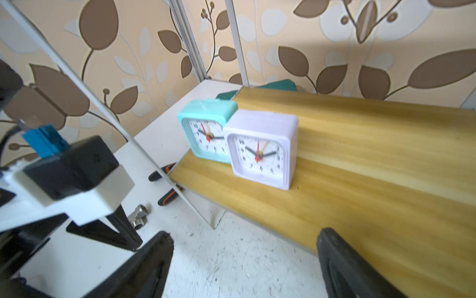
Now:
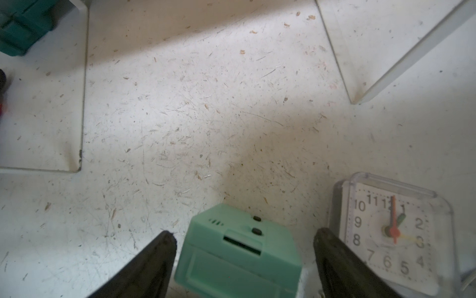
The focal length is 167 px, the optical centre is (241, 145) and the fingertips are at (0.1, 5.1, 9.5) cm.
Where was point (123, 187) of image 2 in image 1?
[229, 258]
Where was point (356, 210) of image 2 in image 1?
out of view
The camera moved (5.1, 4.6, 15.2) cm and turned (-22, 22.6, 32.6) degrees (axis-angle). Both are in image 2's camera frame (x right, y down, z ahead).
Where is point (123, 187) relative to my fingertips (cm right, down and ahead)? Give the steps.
In image 1: (229, 258)
Lens distortion: small
With the camera's turn undone = (229, 258) rotated by (22, -22.6, -32.6) degrees = (209, 193)
Shift in x = 209 - 123 = 86 px
Pixels from centre = 209 - 241 = -32 px
Depth = (focal length × move right - pixels from centre × move ahead) / shift = (167 × 5.1 - (-32) × 15.2) / 86 = (851.7 - (-486.4)) / 86 = 1338.1 / 86 = 15.6 cm
Right of the camera ≈ -11.1 cm
Down from the camera ≈ 3.6 cm
Offset = (right, down, depth) - fingertips = (-11.1, 3.6, 15.6) - (0.1, 5.1, 9.5) = (-11.2, -1.5, 6.1) cm
Would closing now pinch that exact spot? no
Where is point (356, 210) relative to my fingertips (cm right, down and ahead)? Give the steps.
In image 1: out of view, so can't triangulate
Depth by eye ≈ 13.3 cm
Right of the camera ≈ 9.1 cm
Down from the camera ≈ 4.8 cm
Offset = (right, down, depth) - fingertips = (9.1, 4.8, 13.3) - (0.1, 5.1, 9.5) = (9.0, -0.3, 3.8) cm
Would closing now pinch that exact spot? no
